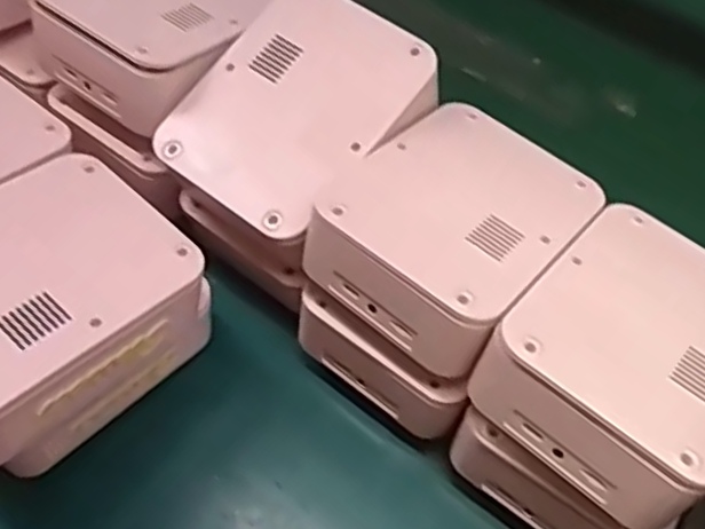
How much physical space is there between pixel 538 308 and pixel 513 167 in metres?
0.088

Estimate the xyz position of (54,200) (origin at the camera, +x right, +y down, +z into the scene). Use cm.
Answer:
(-14.1, -3.0, 35.7)

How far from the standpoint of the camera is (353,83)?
1.233ft

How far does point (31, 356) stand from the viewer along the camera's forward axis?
0.298 meters

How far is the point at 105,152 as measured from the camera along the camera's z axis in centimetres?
39.5

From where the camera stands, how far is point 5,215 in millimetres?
342

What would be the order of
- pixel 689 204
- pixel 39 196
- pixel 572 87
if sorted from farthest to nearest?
1. pixel 572 87
2. pixel 689 204
3. pixel 39 196

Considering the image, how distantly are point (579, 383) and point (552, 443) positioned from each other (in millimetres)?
31

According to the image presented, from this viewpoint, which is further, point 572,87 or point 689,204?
point 572,87

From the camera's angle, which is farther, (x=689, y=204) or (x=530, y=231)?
(x=689, y=204)

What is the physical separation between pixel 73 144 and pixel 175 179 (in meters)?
0.056

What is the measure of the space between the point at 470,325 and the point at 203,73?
0.635 feet

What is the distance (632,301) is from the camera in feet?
1.056

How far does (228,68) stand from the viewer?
386mm

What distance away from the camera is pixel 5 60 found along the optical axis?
448mm

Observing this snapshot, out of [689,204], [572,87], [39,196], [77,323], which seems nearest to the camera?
[77,323]

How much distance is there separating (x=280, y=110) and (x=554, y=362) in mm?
179

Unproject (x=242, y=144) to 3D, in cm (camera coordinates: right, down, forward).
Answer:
(-5.4, -5.8, 36.8)

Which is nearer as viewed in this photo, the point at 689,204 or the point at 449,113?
the point at 449,113

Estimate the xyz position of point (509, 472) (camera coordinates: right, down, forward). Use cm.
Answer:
(7.2, 9.5, 34.6)

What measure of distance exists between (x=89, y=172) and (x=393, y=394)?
0.610 ft

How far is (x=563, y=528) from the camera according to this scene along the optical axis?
342 millimetres

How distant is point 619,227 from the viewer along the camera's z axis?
354 millimetres
